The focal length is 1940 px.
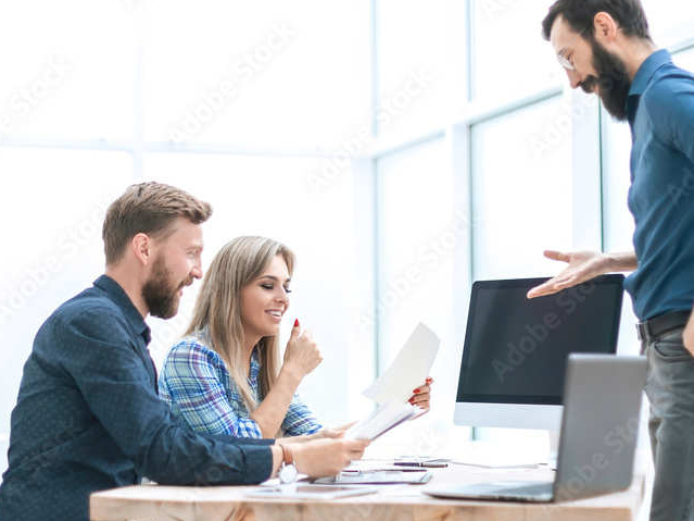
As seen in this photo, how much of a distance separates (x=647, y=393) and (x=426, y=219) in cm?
698

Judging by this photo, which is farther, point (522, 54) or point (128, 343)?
point (522, 54)

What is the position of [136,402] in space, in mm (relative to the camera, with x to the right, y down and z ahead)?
(-356, 241, 3265)

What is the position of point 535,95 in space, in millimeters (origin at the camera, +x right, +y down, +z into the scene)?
(814, -712, 8370)

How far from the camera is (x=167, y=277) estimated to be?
396 cm

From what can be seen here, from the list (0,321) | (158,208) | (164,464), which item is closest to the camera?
(164,464)

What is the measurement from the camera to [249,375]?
508cm

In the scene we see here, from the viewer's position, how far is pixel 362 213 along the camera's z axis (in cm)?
1184

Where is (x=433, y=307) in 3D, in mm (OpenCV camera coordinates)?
(464, 249, 10352)

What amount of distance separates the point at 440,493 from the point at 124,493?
493mm

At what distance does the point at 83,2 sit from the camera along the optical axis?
35.2 ft

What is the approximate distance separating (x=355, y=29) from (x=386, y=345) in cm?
192

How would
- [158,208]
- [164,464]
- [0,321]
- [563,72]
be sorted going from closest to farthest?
[164,464] < [158,208] < [563,72] < [0,321]

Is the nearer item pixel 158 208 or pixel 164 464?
pixel 164 464

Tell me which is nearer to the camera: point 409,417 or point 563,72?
point 409,417

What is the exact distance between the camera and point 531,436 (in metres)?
8.48

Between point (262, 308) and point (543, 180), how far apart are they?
3.71 m

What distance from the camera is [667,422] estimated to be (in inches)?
132

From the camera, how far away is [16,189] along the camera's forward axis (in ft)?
34.8

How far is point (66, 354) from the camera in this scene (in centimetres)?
342

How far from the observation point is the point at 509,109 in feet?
29.4

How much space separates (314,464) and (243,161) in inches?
321

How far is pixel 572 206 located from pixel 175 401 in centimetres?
356
